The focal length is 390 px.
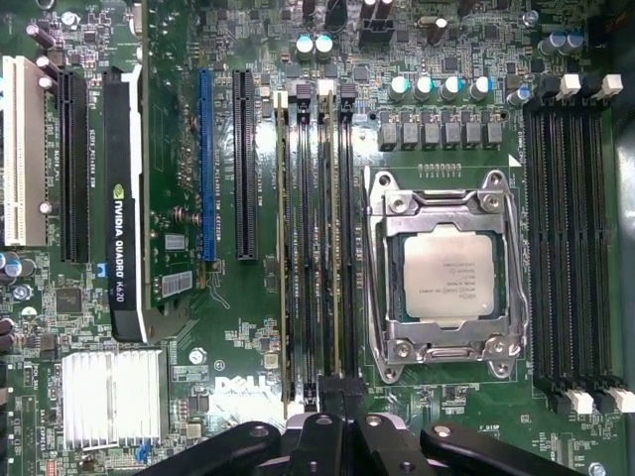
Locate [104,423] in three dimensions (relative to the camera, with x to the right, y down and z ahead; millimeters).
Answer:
(-96, 82, 178)

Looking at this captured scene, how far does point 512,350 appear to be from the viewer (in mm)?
189

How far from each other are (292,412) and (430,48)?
192 millimetres

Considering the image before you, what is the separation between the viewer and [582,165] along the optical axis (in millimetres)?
197

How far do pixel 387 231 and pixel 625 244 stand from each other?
12.1 centimetres

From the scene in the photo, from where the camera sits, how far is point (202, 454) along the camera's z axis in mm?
91

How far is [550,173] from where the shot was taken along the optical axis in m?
0.195

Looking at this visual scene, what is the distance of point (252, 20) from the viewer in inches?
7.64

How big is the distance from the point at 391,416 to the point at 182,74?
0.146 m

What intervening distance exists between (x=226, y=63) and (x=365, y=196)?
9.5 centimetres

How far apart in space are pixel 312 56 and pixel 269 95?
0.096ft

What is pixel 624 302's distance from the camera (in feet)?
0.636

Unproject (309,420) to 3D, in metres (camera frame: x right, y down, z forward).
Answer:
(-0.002, 0.051, 0.112)

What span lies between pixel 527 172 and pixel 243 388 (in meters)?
0.177

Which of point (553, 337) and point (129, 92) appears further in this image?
point (553, 337)

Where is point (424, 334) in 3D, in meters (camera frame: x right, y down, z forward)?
(0.051, 0.043, 0.186)

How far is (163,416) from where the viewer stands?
18.3cm

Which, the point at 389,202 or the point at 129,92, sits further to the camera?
the point at 389,202

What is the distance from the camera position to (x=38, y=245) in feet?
0.595

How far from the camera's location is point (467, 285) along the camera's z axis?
0.186 m

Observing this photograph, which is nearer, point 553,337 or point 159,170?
point 159,170
